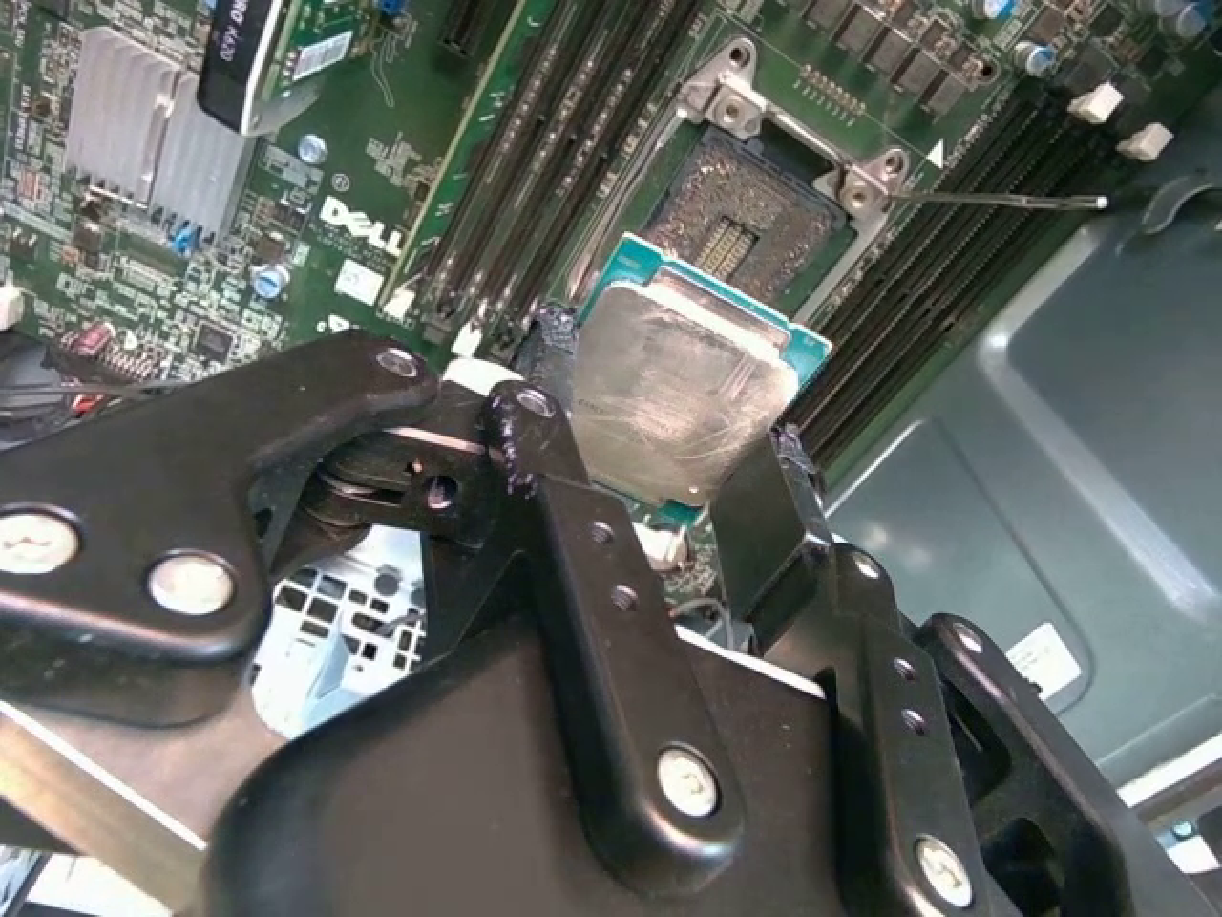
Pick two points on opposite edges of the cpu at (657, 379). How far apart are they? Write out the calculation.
Real size ≈ 4.2 cm
Opposite edges: (574, 335), (759, 435)
Size in pixels = √((759 − 574)² + (435 − 335)²) = 210 px
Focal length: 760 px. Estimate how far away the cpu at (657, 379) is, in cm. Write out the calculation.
Distance from the camera = focal length × real size ÷ size in pixels = 760 × 4.2 ÷ 210 = 15.2 cm
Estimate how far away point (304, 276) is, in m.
0.242
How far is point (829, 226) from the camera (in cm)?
23.0
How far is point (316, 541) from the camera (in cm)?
9.7
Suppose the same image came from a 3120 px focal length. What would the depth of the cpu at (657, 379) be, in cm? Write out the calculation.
Distance from the camera = focal length × real size ÷ size in pixels = 3120 × 4.2 ÷ 210 = 62.4 cm
